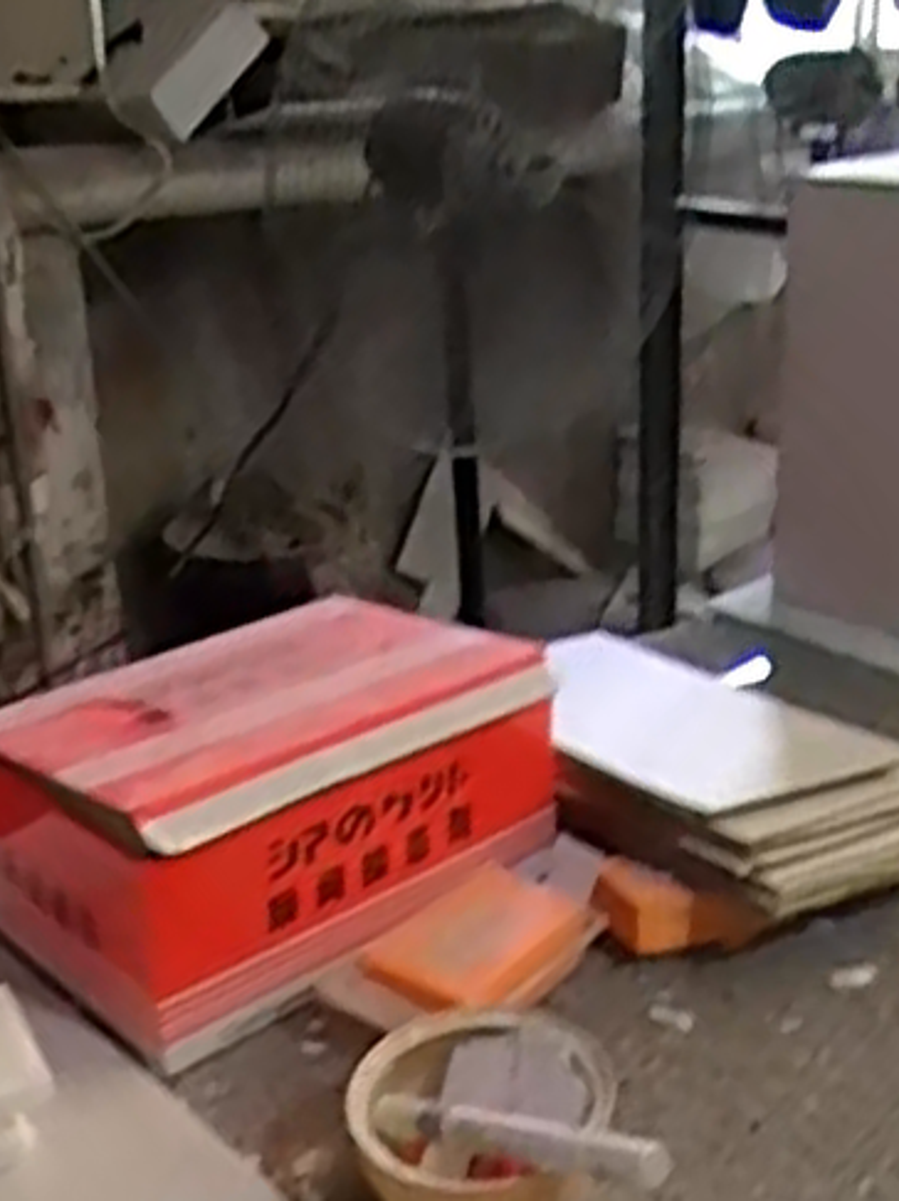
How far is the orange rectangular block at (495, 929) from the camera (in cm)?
74.4
